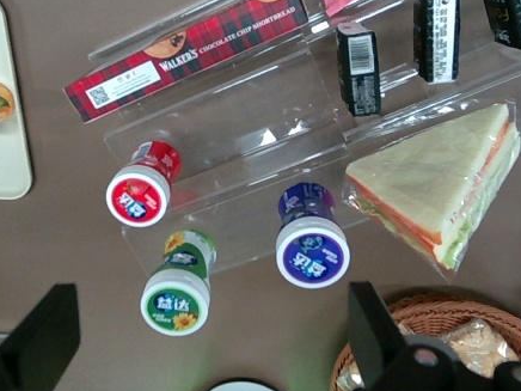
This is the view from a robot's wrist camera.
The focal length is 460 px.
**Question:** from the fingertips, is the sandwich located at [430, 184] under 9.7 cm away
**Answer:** No.

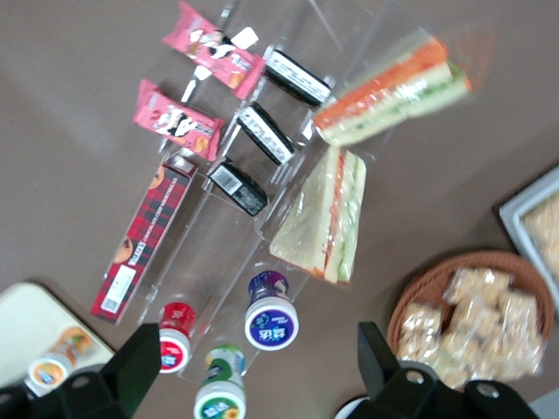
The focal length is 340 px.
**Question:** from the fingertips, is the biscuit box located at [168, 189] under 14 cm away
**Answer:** No.

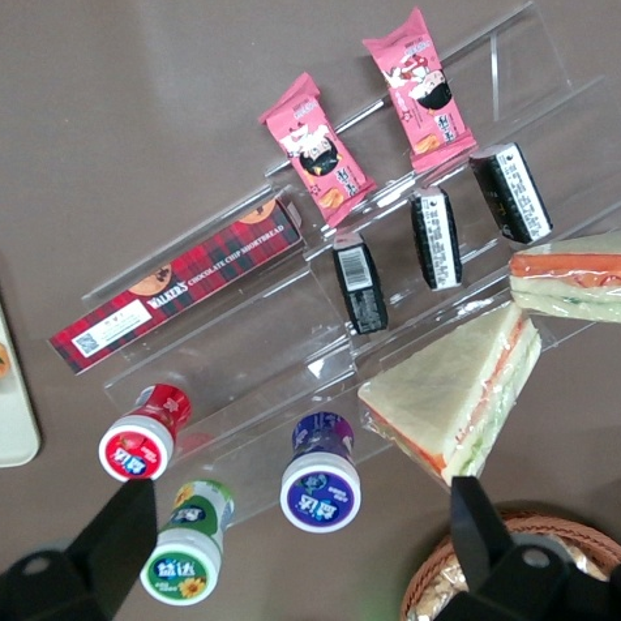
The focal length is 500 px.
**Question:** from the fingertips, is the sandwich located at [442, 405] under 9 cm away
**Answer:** No.

